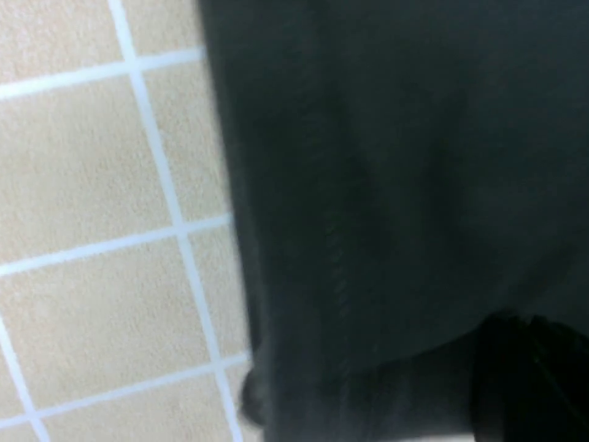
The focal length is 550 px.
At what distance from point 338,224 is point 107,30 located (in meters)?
0.06

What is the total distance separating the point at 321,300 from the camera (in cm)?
13.2

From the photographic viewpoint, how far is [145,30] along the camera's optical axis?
114mm

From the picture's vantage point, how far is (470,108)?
0.12 metres

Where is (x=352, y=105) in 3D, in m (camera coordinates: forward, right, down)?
(0.121, 0.013, -0.025)

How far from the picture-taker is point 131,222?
12.7cm

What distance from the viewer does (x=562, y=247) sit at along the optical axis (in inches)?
5.35

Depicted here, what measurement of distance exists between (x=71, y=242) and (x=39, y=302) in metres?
0.02

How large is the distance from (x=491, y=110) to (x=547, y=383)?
0.06 meters

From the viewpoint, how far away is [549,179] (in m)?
0.13

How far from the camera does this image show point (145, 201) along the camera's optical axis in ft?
0.41

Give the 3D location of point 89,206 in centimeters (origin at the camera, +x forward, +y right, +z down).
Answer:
(12.5, -4.5, -0.3)

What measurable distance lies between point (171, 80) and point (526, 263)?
0.09 metres

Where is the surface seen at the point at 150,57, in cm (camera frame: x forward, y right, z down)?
(11.6, -3.0, -3.4)

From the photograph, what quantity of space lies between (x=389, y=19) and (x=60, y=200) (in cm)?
8.1

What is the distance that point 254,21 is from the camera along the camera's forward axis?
0.11 meters

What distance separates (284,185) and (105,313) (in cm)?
5.3

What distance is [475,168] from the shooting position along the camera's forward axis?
5.05 inches
